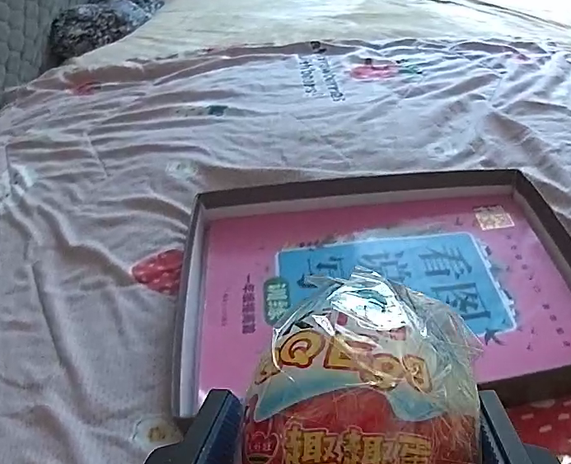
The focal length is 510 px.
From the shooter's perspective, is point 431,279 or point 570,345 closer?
point 570,345

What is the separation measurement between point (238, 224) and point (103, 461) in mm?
240

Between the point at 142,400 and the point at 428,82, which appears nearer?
the point at 142,400

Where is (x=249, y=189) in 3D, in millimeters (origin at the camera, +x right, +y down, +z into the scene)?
(-33, -37, 455)

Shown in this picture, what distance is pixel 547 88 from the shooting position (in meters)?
0.654

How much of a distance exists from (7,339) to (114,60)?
0.729 m

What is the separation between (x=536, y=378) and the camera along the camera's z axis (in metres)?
0.275

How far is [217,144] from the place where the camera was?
0.563 metres

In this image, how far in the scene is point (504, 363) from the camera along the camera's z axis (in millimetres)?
313

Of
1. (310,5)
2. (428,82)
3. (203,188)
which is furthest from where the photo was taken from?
(310,5)

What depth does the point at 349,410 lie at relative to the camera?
0.280ft

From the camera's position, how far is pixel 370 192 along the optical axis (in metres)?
0.460

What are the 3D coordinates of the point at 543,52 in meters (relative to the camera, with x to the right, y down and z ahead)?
(0.457, -0.339, 0.803)

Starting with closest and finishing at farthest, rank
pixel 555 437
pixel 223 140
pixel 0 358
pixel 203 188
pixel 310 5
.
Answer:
pixel 555 437 < pixel 0 358 < pixel 203 188 < pixel 223 140 < pixel 310 5

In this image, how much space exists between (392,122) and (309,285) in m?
0.269

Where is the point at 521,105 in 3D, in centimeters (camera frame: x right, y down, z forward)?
(30.4, -17.1, 60.3)

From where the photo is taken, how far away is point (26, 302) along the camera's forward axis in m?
0.399

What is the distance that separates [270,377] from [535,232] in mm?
385

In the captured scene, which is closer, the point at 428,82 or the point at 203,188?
the point at 203,188

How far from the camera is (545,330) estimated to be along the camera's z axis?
32.9cm

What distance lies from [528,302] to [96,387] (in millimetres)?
323

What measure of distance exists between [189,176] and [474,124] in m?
0.325

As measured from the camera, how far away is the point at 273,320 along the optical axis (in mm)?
366
